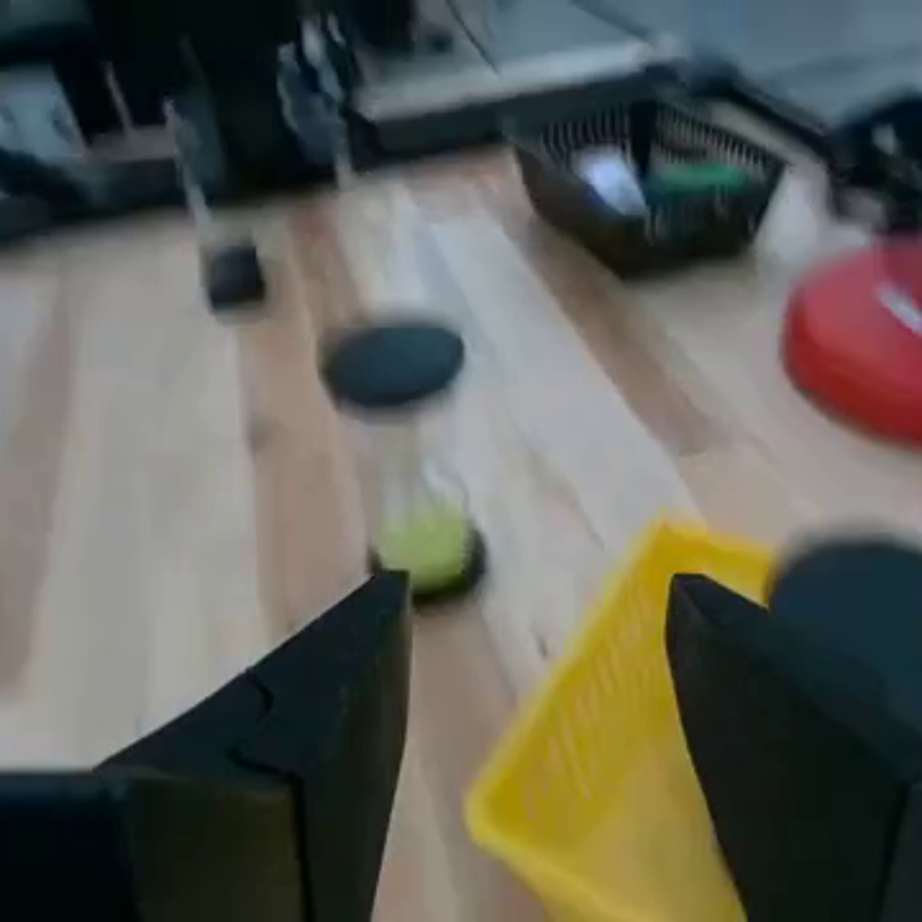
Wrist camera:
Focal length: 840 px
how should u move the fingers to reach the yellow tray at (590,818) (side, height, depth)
right by 25mm / down by 122mm / forward by 91mm

